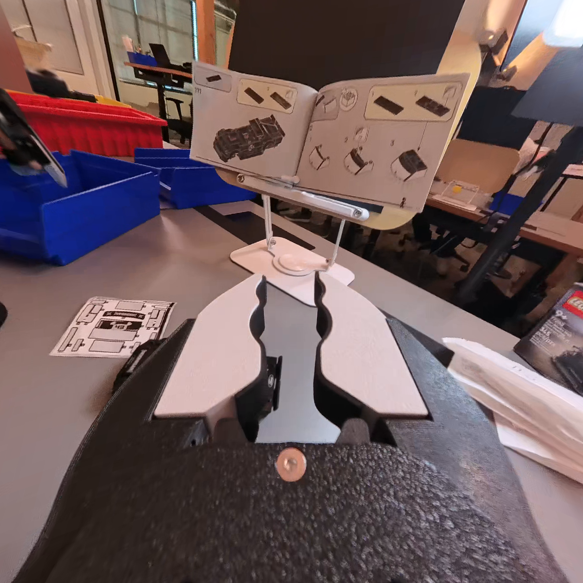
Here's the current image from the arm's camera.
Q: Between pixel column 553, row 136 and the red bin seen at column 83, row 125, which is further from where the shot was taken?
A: pixel column 553, row 136
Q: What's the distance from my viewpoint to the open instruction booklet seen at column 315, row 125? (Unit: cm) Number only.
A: 32.8
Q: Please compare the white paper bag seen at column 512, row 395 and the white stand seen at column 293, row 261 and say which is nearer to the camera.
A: white paper bag
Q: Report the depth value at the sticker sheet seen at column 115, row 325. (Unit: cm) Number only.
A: 31.4
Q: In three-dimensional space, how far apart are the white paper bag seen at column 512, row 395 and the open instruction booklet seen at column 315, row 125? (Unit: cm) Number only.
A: 41.9
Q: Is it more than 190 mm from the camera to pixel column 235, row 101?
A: Yes.
